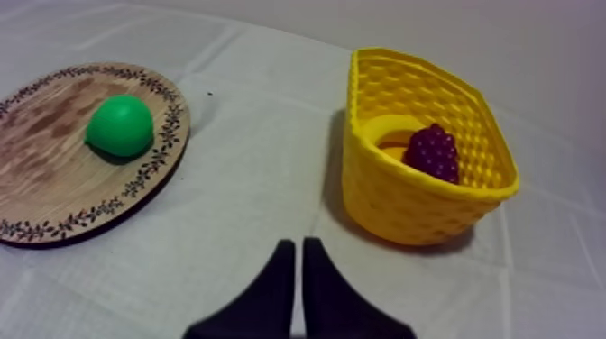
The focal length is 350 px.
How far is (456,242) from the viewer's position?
1.153ft

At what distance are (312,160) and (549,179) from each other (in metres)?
0.405

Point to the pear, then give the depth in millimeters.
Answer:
[119,126], 296 millimeters

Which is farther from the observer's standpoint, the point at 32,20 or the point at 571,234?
the point at 32,20

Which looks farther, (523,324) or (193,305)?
(523,324)

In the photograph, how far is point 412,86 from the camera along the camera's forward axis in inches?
16.72

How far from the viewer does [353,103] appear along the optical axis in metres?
0.295

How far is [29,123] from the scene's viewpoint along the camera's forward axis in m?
0.327

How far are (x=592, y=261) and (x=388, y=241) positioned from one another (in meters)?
0.345

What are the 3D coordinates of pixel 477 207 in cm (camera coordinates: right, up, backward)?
(14.0, -3.2, -27.5)

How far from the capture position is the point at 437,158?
0.373m

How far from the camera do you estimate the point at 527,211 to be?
418mm

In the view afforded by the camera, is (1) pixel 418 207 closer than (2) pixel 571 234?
Yes

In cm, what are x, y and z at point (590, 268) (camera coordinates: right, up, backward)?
(39.4, -13.9, -36.9)

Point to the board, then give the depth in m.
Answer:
[45, 189], 0.274 m

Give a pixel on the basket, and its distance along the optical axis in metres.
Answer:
[401,203], 0.282 metres

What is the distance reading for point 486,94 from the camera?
23.83 inches

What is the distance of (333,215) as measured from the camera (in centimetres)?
34.3

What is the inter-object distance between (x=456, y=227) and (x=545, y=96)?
478mm

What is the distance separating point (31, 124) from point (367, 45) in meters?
0.549
